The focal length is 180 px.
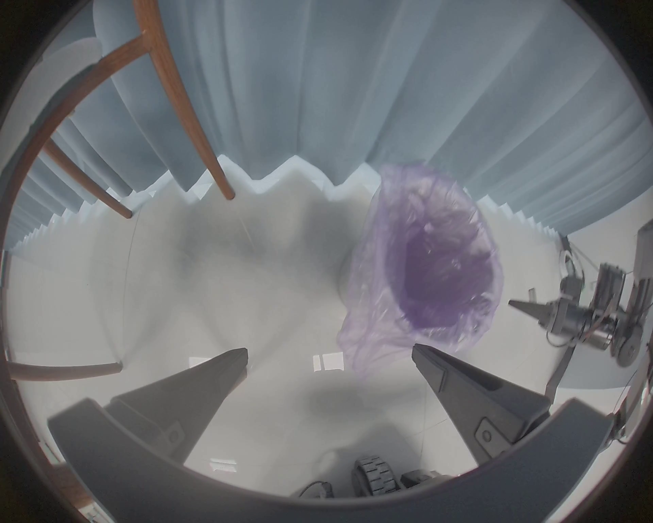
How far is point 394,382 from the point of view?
366 mm

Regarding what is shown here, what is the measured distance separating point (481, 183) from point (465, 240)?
51.4 cm

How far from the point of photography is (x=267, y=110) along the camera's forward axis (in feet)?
0.845

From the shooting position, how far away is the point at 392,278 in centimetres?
17.7

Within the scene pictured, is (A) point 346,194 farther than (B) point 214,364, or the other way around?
(A) point 346,194

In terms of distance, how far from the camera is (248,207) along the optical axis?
41.3 centimetres

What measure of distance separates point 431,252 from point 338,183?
0.929 ft

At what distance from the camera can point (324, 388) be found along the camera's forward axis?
1.115 feet

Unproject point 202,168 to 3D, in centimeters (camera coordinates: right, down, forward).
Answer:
(-31.9, -23.8, 35.7)

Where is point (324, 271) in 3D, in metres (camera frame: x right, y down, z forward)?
(-0.006, 0.023, 0.408)

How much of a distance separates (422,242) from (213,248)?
1.433ft

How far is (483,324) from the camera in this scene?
7.07 inches

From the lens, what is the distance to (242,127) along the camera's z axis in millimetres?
256

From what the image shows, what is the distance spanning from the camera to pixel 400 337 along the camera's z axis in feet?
0.532

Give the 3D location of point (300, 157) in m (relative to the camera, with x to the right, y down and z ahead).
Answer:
(-0.075, -0.292, 0.449)

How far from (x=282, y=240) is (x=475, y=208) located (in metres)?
0.384

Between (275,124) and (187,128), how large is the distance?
0.180 m

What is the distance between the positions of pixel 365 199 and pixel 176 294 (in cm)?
55.3

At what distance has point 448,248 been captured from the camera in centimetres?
24.9

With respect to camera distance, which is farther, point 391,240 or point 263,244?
point 263,244

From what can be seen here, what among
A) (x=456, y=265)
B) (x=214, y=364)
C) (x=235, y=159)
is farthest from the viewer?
(x=235, y=159)

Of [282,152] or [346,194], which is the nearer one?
[282,152]

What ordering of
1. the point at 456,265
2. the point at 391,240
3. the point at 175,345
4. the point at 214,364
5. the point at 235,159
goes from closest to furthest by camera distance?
the point at 214,364
the point at 391,240
the point at 456,265
the point at 175,345
the point at 235,159
